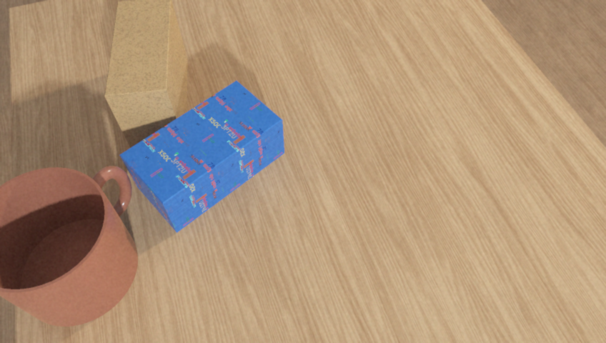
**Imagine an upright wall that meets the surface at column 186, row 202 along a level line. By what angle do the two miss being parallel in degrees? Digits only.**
0

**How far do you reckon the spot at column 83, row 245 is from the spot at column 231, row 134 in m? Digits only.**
0.158

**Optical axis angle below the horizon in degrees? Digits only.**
57

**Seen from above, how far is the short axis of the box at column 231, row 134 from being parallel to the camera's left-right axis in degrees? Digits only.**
48

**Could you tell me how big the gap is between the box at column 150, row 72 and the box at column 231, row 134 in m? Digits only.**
0.006

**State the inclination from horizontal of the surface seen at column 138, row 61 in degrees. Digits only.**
0

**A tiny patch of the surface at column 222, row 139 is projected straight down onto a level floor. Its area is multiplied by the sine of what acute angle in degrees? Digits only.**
90

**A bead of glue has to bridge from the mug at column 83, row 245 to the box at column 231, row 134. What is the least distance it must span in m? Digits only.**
0.005

